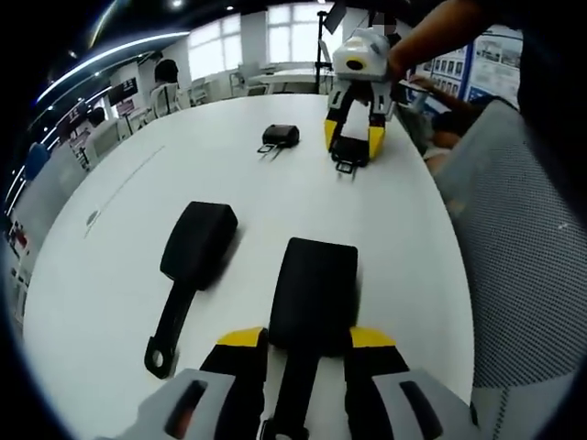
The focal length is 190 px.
Can you tell if the surface at column 297, row 187 is more than 40 cm away from the camera?
No.
What's the camera depth reading for the surface at column 247, row 297?
13.8 cm.
How far is the surface at column 411, row 353 from where the picture was taken?
10.6 cm.
Report the depth value at the surface at column 138, row 211.
20.4 cm.
Which is the more distant of the surface at column 322, row 363 and the surface at column 276, row 90?
The surface at column 276, row 90.
What distance is the surface at column 243, row 321 from the camera at?
12.7 cm.
What's the straight distance from the surface at column 247, row 297 over to the surface at column 411, row 353?
13.2 cm.
What's the length of the vector from the surface at column 297, row 187 to the surface at column 138, row 211?
23.0 cm.
